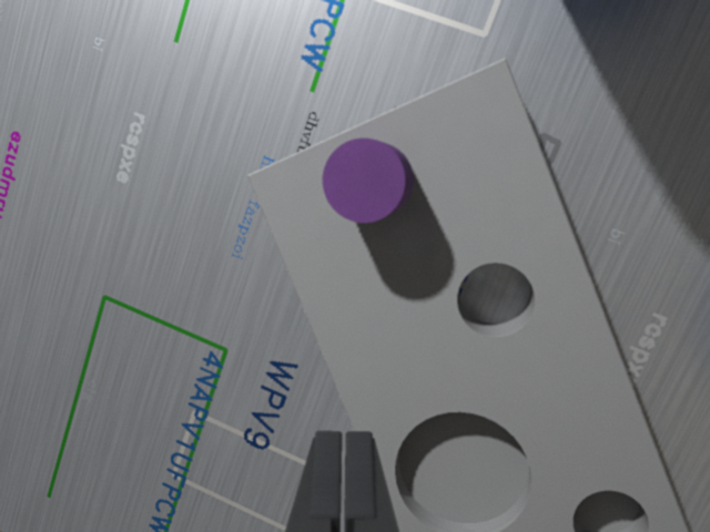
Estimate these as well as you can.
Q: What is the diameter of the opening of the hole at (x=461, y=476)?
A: 4.4 centimeters
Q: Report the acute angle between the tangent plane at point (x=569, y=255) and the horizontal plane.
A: 0°
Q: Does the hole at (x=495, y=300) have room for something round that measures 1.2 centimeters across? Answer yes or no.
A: yes
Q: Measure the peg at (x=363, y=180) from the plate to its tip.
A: 2.2 centimeters
